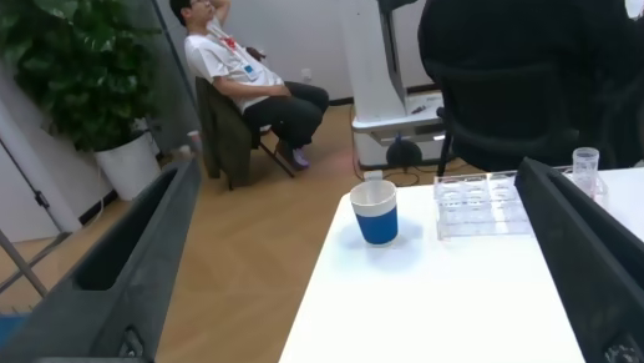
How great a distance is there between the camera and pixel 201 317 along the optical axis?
168.7 centimetres

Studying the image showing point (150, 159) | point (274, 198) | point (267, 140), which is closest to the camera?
point (274, 198)

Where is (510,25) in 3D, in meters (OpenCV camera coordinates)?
(0.495, -0.409, 1.052)

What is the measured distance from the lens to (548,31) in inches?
39.71

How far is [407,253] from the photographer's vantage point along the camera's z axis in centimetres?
63.7

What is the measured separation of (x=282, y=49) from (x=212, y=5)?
1191mm

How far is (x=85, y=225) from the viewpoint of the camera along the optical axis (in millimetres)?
2774

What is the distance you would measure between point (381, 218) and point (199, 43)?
1994mm

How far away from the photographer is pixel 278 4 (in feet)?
11.013

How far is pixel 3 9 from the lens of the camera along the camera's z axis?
228.2 cm

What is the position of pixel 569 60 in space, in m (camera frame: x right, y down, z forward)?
(0.653, -0.318, 1.051)

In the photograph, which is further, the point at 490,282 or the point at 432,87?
the point at 432,87

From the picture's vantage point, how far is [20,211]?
2.660 m

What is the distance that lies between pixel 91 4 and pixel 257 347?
7.331ft

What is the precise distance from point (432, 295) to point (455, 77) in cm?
85.3

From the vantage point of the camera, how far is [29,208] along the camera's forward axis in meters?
2.652

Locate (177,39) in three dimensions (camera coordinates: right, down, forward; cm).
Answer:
(-111.0, -109.2, 310.1)

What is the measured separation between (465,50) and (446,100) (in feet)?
0.927

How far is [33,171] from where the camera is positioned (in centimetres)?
254.2

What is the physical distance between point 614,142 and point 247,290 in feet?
4.802

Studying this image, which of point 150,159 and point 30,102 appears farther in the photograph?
point 150,159

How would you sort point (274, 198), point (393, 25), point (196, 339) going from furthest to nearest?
point (274, 198), point (393, 25), point (196, 339)

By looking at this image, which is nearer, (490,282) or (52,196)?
(490,282)
